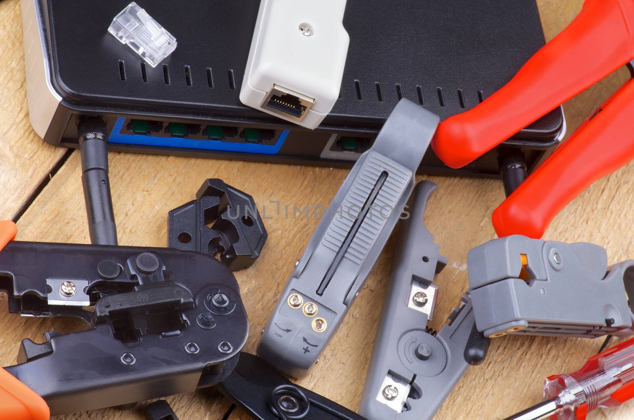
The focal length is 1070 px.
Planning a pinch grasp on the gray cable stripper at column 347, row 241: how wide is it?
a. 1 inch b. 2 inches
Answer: a
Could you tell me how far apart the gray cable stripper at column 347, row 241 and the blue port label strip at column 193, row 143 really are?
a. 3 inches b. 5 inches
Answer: a
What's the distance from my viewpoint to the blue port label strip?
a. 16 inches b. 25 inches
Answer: a
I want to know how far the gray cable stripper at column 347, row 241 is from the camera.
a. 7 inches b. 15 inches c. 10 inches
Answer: b
